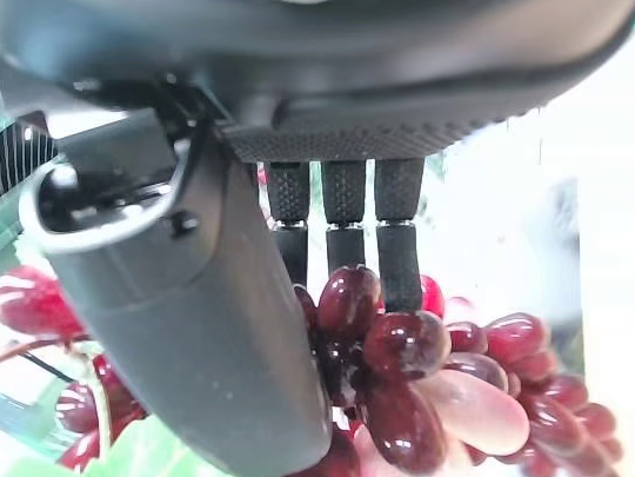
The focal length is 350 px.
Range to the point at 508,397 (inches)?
The point at 508,397 sits about 4.3in away.
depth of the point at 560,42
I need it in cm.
The camera is 4.9cm from the point at 560,42.
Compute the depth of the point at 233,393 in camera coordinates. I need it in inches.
2.5in or so.
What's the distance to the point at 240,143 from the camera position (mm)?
That's 68mm.
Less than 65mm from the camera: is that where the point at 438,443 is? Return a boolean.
False
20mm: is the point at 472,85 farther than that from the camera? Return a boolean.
True
